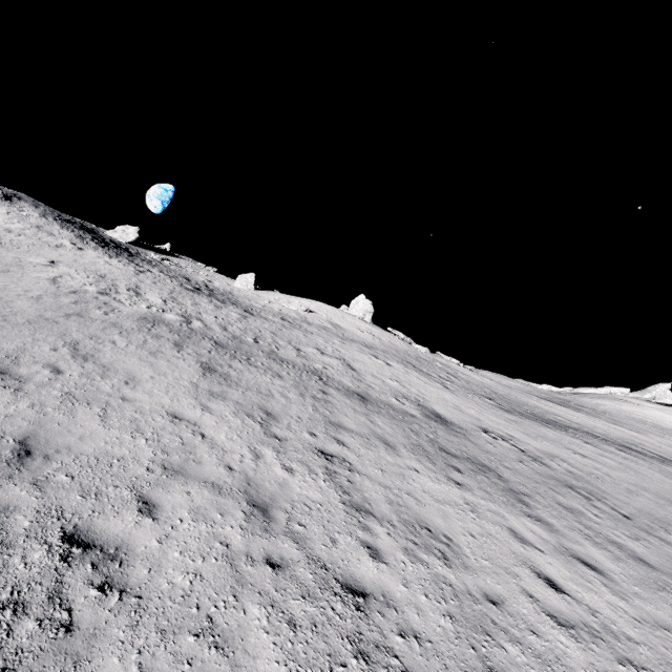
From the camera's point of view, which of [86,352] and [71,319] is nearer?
[86,352]

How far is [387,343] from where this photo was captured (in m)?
35.0

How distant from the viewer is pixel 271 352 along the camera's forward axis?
17.8m

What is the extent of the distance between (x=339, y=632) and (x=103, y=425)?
617 centimetres

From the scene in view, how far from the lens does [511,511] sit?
9594 millimetres

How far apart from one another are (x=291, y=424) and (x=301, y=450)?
147 cm

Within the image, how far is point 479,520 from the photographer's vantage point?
28.4 feet

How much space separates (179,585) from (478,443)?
12.9 meters

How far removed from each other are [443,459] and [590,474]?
876 cm

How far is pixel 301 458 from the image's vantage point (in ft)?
28.9

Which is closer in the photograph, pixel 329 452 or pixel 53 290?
pixel 329 452

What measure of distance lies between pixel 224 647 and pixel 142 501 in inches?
108

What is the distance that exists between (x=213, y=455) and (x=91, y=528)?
289cm

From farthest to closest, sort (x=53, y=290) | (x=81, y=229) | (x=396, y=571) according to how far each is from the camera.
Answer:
(x=81, y=229)
(x=53, y=290)
(x=396, y=571)

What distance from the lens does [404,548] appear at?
6.76 m

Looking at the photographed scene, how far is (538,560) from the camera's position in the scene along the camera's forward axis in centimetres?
780

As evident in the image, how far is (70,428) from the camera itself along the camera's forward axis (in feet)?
22.5

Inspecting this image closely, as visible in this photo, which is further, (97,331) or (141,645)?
(97,331)

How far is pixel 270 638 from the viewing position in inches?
168

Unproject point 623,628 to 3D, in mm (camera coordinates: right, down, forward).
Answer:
(5579, 5681, 6527)

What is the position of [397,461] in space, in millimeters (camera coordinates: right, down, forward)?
(1904, 3889, 10414)

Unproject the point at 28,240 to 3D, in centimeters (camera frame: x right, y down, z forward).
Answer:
(-2132, -660, 2333)

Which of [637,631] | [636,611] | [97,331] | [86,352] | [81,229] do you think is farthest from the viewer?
[81,229]
